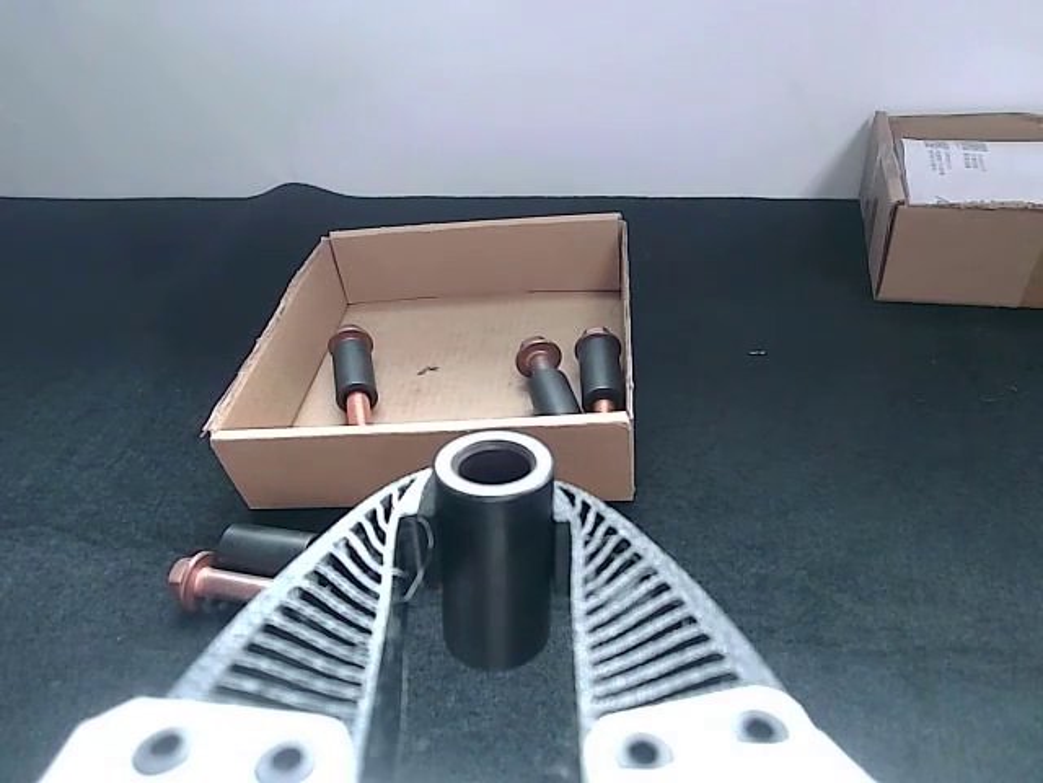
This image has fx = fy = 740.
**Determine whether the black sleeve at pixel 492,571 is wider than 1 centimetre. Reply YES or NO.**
YES

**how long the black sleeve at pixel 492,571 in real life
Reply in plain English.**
The longest measurement of the black sleeve at pixel 492,571 is around 4.1 centimetres.

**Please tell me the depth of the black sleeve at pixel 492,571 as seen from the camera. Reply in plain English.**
In camera coordinates, the black sleeve at pixel 492,571 has a depth of 11.7 centimetres.

